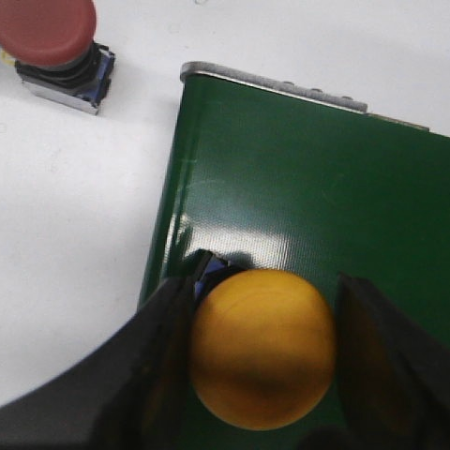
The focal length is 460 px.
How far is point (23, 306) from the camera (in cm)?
22.9
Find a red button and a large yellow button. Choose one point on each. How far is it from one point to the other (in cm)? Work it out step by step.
Red button: at (46, 33), depth ~ 17.1 cm
Large yellow button: at (264, 337), depth ~ 11.3 cm
Gap in the image plane ~ 12.5 cm
Depth gap = 17.1 - 11.3 = 5.8 cm
Total distance = sqrt(gap in the image plane**2 + depth gap**2) = sqrt(12.5**2 + 5.8**2) = 13.8 cm
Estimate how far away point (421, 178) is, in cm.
20.6
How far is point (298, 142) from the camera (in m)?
0.194
